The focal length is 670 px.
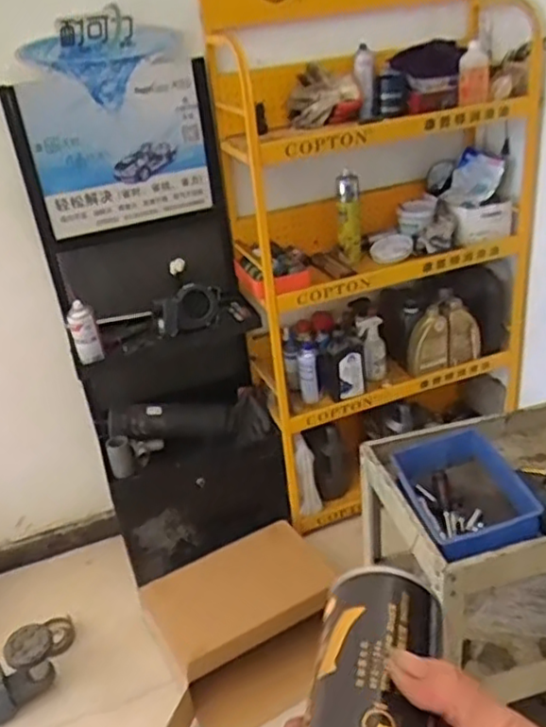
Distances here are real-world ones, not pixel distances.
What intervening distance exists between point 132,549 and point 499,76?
1684mm

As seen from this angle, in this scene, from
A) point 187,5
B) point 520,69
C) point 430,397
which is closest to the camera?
point 187,5

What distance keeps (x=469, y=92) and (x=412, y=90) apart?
0.498 feet

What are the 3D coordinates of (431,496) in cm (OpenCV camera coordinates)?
(28.6, 24.0, 120.8)

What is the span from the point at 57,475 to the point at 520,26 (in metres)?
1.810

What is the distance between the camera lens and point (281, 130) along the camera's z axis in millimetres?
1789

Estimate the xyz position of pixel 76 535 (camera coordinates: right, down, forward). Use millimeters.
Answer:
(-644, 564, 2191)

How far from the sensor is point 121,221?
178.2 centimetres

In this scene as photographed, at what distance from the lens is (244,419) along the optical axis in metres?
2.000

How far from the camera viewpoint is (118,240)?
1.796 metres

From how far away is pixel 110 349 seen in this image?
70.83 inches

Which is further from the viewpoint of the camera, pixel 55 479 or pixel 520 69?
pixel 55 479

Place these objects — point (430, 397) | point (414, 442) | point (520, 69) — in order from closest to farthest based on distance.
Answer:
point (414, 442), point (520, 69), point (430, 397)

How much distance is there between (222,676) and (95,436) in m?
0.780

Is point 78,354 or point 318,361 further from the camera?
point 318,361

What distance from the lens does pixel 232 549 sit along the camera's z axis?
1956mm

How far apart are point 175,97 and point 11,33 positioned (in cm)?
39.3

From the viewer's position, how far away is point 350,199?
187.2 centimetres

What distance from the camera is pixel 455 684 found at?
0.305m

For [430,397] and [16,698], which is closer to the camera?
[16,698]

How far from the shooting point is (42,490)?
2.084 metres

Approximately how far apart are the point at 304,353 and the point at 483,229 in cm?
63.5

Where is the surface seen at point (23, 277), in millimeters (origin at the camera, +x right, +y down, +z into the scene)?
(-646, -224, 1731)
